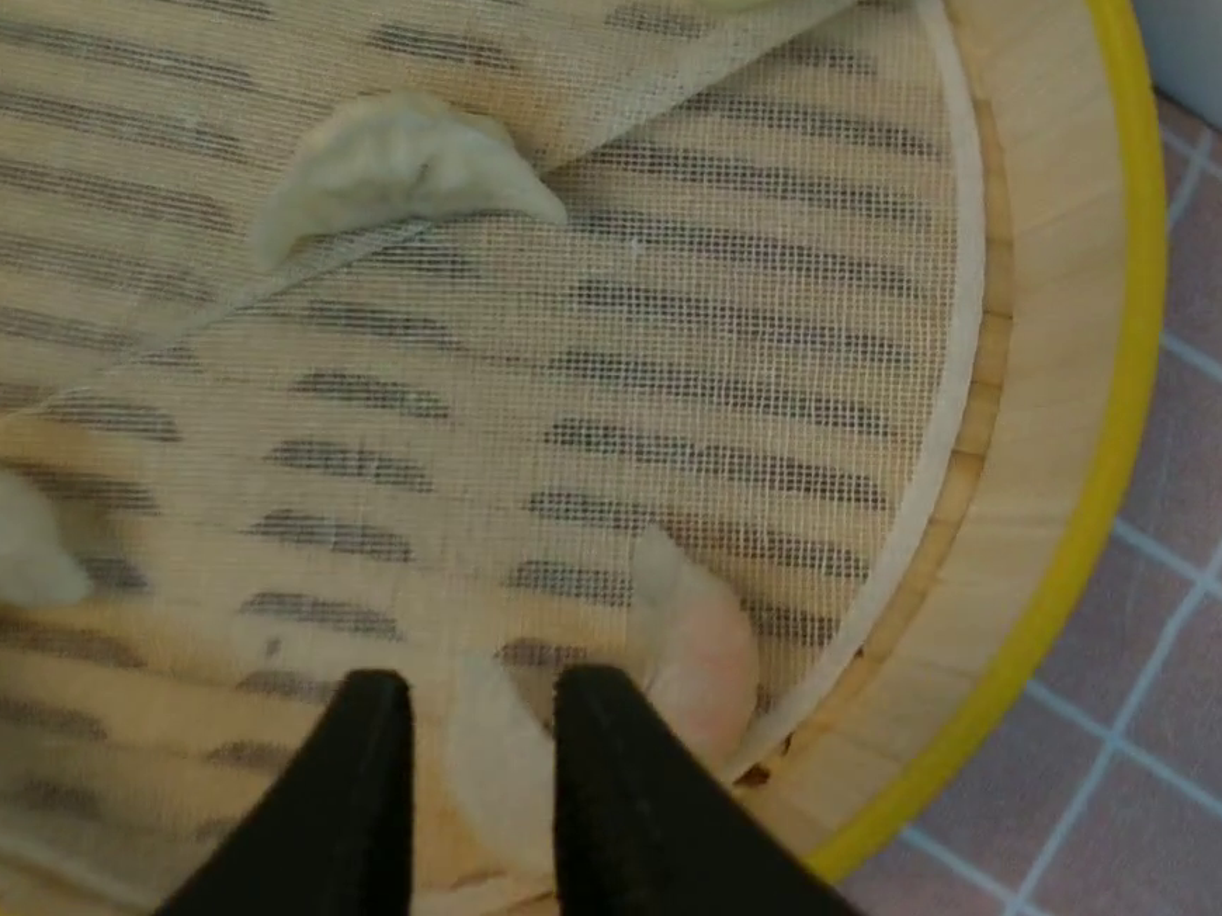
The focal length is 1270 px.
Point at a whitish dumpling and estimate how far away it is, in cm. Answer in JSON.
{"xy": [401, 159], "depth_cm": 25.0}
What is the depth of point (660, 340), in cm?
24.9
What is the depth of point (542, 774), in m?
0.237
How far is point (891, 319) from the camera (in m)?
0.249
